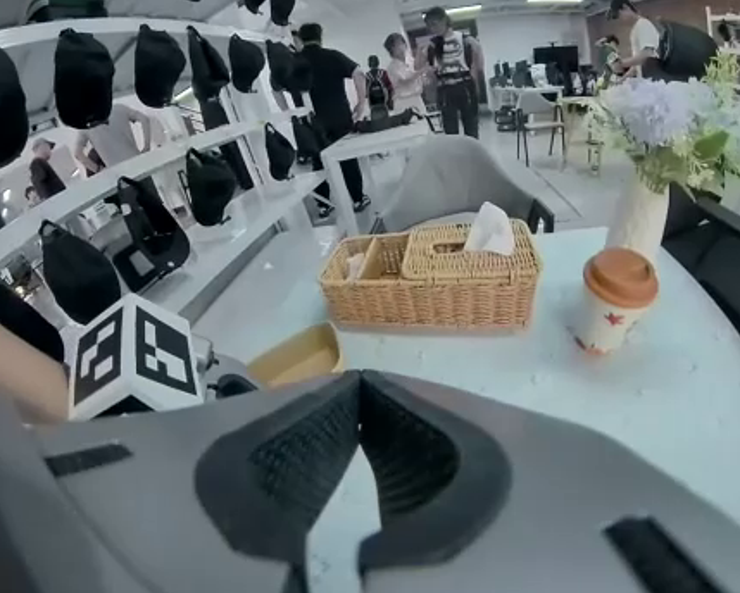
[INFO] farthest of the point at (459, 162) and the point at (392, 299): point at (459, 162)
[INFO] the point at (507, 338) z-depth (cm): 34.0
[INFO] the point at (459, 162) distance from the point at (392, 299) (cm): 66.9
[INFO] farther target (the point at (228, 409), the point at (276, 359)): point at (276, 359)
[INFO] viewer distance to the point at (532, 181) (cm): 213.4
